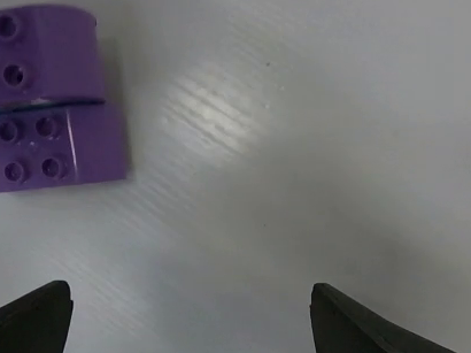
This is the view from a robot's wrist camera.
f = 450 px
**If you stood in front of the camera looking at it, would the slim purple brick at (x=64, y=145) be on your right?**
Yes.

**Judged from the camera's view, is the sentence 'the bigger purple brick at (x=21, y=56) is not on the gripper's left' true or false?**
False.

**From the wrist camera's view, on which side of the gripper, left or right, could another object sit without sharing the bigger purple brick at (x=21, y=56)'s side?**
Right.

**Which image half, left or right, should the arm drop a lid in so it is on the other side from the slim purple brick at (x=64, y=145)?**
Right.

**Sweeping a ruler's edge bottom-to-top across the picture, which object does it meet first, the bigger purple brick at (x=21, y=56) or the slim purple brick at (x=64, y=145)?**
The slim purple brick.

